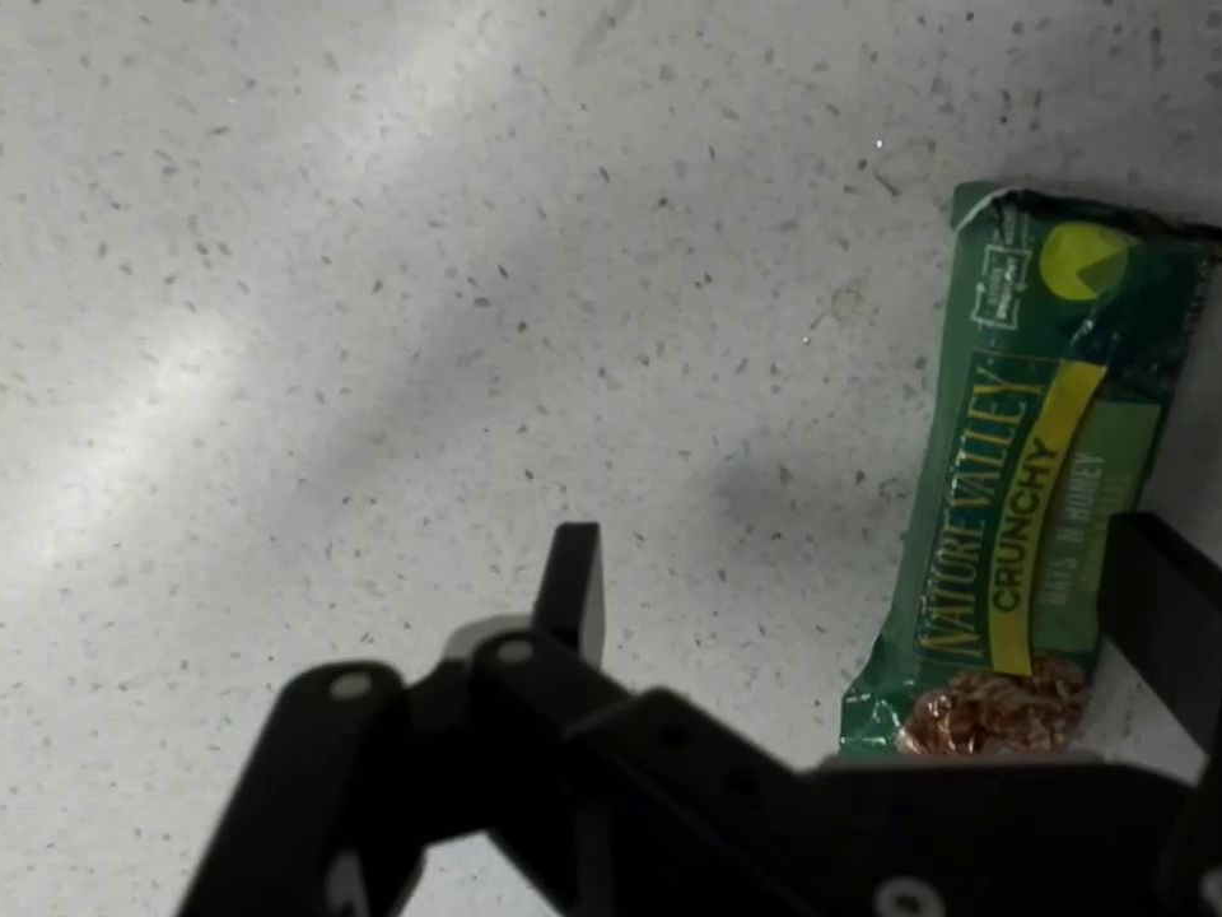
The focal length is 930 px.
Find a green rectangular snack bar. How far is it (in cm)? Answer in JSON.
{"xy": [1078, 271], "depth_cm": 15.8}
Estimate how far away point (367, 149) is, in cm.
19.2
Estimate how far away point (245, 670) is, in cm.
24.4
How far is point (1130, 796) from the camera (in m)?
0.09
